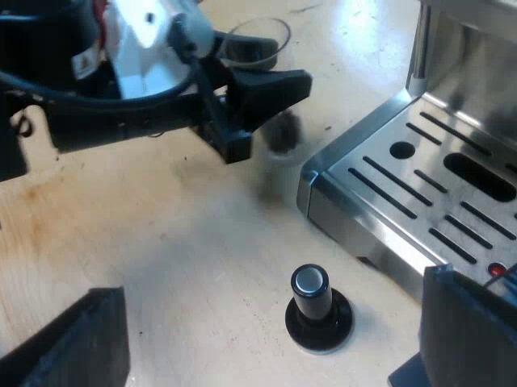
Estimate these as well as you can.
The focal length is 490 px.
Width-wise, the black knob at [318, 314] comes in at 4.7 centimeters.
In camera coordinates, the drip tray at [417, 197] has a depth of 35.7 centimeters.
